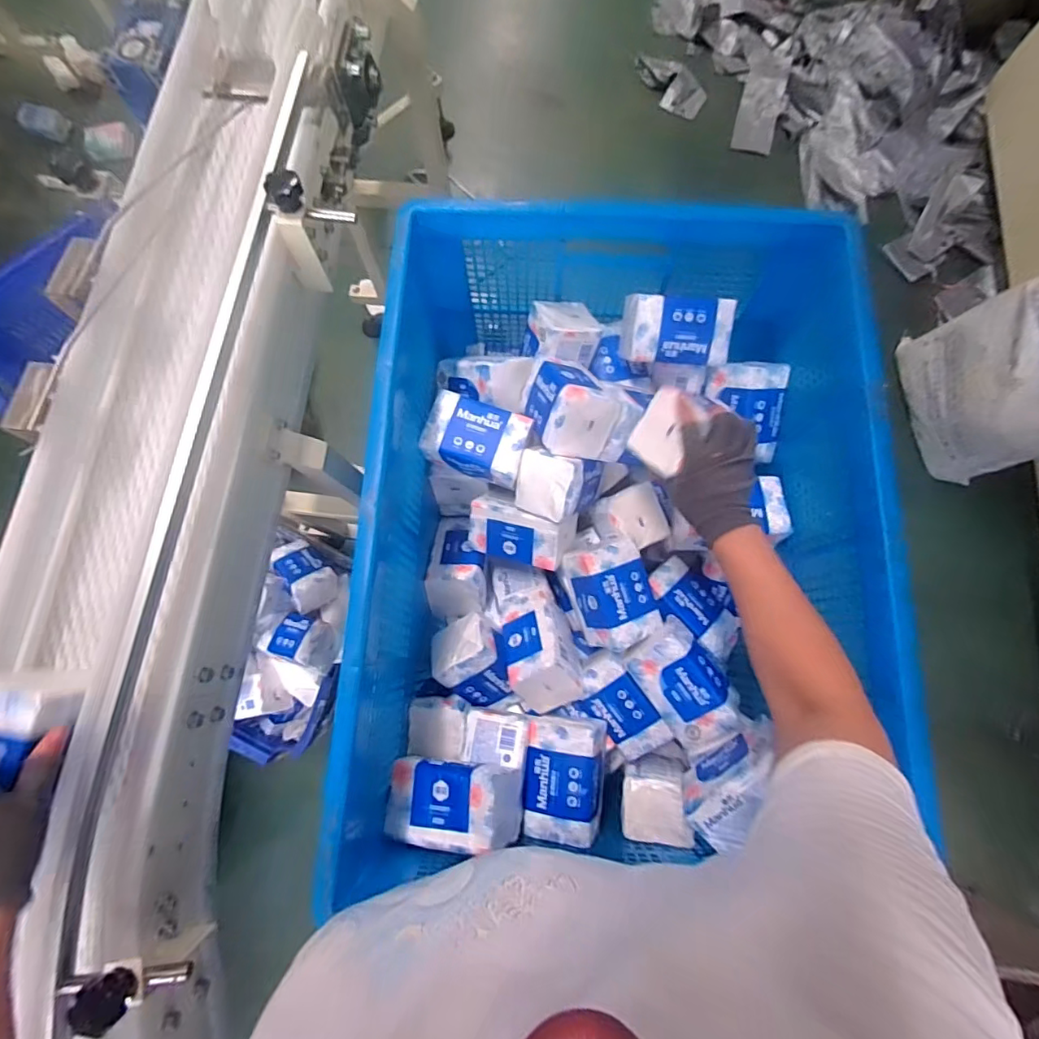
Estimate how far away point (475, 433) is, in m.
0.698
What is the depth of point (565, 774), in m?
0.646
